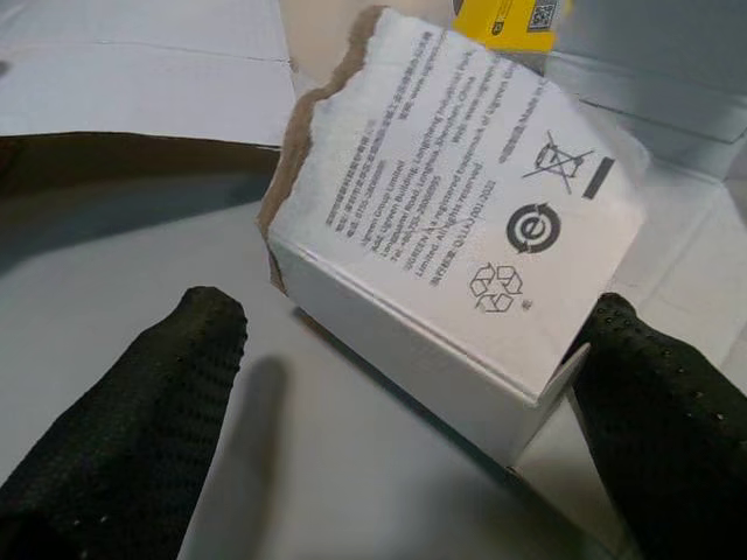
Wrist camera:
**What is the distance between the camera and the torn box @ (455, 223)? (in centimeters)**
7.7

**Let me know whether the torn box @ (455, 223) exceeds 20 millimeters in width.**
Yes

